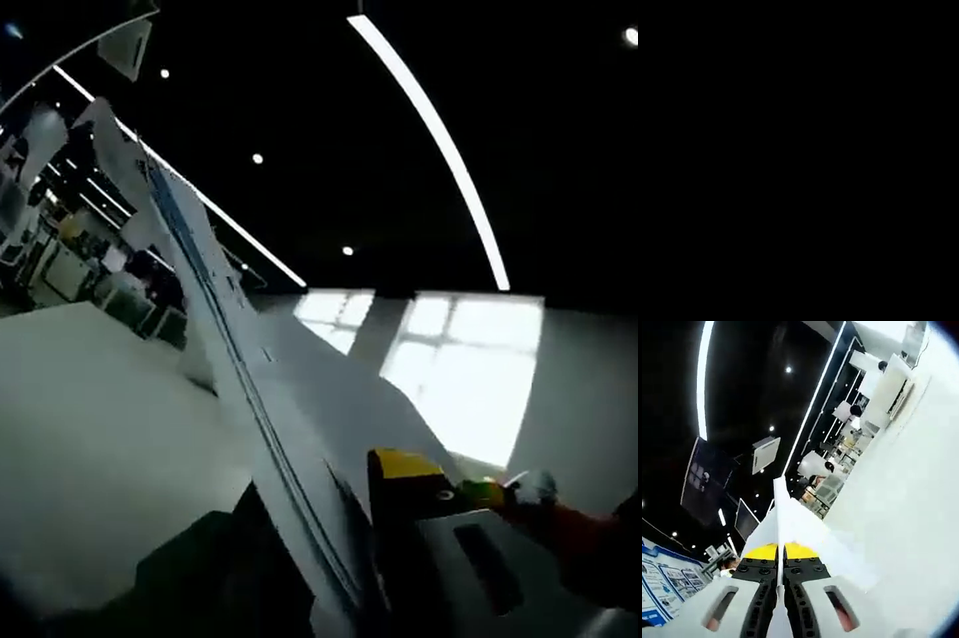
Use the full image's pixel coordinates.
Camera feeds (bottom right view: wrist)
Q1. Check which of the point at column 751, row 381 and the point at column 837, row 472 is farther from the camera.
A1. point at column 837, row 472

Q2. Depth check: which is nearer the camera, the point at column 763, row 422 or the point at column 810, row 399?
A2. point at column 763, row 422

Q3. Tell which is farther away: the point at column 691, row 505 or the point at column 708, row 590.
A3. point at column 691, row 505

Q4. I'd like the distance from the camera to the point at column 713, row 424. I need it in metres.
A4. 2.02

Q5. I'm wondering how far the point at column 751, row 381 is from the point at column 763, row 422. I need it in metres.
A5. 1.15

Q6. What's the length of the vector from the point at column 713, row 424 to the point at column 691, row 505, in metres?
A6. 1.89

